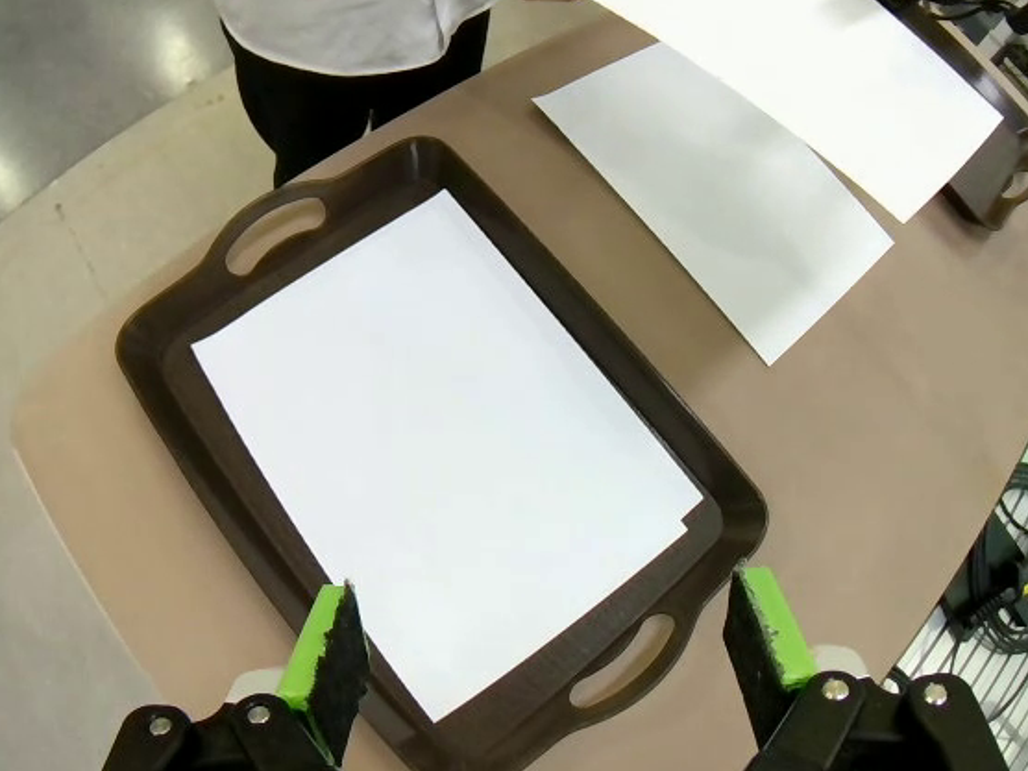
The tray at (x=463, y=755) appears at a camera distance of 0.387 m.
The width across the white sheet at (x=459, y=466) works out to 0.226 m.
